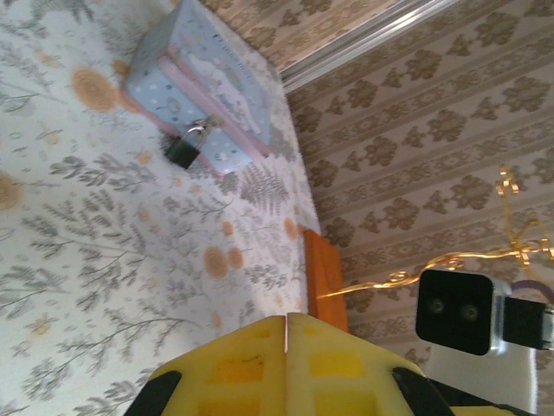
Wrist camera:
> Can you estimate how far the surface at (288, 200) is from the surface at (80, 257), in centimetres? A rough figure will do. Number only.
40
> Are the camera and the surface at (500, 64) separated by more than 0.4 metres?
yes
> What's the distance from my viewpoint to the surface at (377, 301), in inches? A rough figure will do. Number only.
27
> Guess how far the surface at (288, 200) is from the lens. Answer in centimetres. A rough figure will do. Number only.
62
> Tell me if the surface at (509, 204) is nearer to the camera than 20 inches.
no
